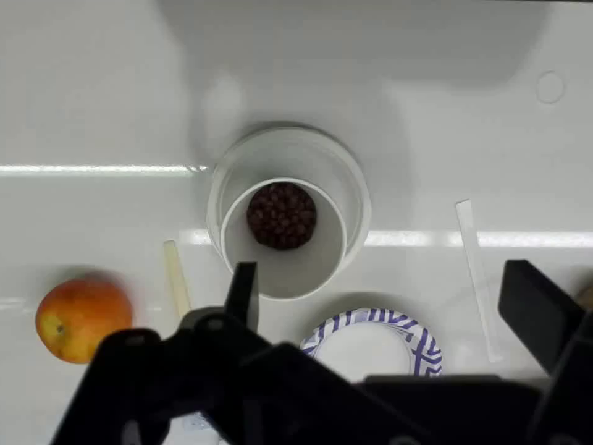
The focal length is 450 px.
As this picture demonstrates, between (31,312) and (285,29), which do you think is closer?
(285,29)

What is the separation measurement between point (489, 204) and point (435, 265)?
2.95 inches

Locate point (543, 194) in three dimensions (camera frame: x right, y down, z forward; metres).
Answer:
(0.229, -0.025, 0.422)

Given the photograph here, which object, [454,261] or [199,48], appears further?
[454,261]

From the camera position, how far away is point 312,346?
1.363ft

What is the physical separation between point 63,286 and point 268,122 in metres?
0.232

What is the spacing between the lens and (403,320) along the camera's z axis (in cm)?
42.3

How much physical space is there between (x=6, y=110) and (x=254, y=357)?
1.312ft

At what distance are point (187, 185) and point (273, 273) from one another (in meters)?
0.112

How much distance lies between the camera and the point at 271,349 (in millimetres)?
97

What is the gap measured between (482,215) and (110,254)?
34.8 cm

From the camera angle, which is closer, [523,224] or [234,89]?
[234,89]

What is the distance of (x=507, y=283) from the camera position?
0.155 metres

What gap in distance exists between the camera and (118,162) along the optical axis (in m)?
0.402

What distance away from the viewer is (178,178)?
1.336 feet

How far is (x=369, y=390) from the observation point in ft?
0.296

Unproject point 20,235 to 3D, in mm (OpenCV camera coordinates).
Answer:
(-252, 12, 414)

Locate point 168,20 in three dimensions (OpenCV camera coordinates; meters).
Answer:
(-0.107, -0.169, 0.379)

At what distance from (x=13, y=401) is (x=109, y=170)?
25.5 centimetres

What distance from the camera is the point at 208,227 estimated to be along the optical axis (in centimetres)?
41.5

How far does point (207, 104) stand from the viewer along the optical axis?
15.51 inches
